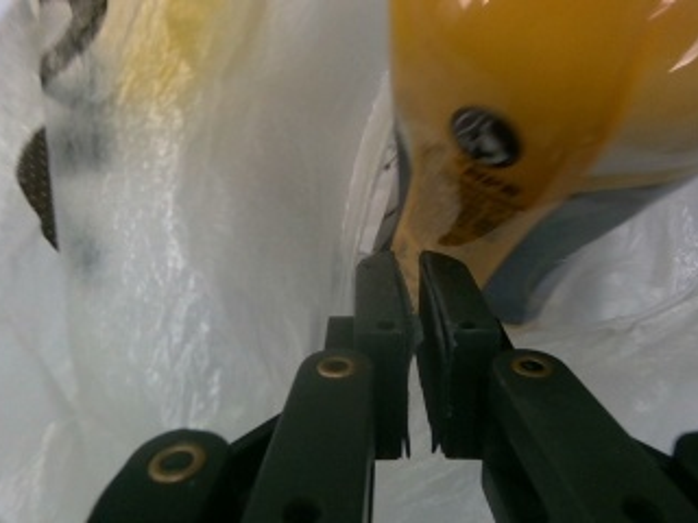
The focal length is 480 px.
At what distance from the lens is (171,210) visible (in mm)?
188

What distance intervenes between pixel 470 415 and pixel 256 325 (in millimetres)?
113

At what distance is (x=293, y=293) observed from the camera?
18.0 cm

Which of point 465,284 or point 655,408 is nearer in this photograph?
point 465,284

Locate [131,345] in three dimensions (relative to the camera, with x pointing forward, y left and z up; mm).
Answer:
(172, 78, -30)

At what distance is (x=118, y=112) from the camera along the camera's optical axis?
0.667ft

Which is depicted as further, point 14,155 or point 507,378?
point 14,155

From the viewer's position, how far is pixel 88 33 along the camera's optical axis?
212mm

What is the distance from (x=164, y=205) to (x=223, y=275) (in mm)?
39

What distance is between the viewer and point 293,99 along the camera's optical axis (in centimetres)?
21.0

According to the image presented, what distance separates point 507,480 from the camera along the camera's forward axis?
0.215 ft

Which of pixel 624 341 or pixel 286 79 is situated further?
pixel 286 79

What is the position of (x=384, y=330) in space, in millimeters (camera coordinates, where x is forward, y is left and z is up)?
(78, -6, -11)

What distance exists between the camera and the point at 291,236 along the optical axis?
0.613 ft

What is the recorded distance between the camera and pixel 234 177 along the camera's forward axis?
0.639 ft

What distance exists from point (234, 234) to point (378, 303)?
11.2cm

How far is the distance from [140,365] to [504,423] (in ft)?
0.474
